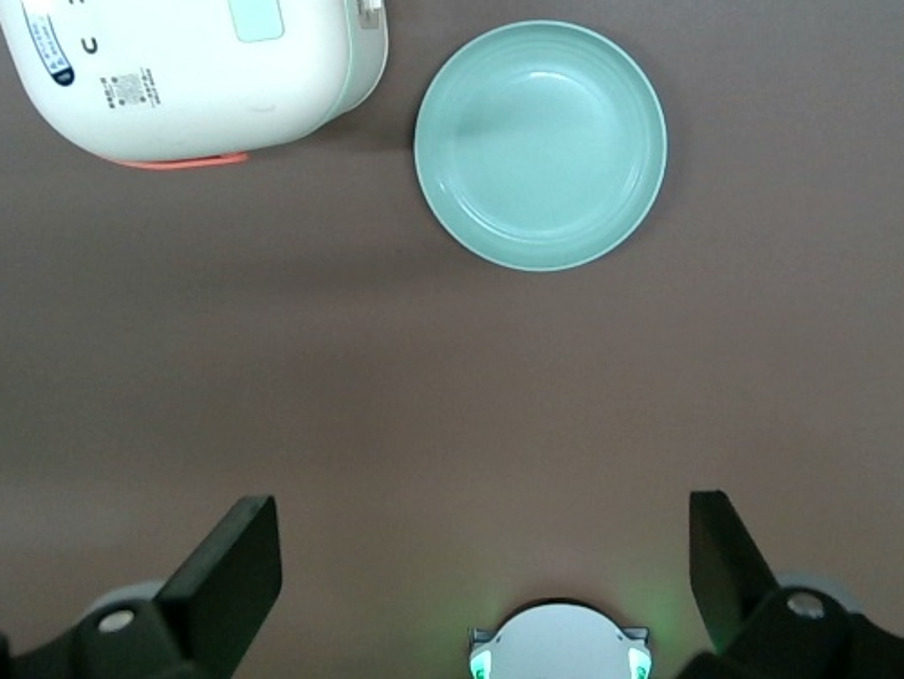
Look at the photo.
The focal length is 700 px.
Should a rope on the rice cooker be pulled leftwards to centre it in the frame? No.
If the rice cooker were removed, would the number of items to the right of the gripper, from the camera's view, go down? No.
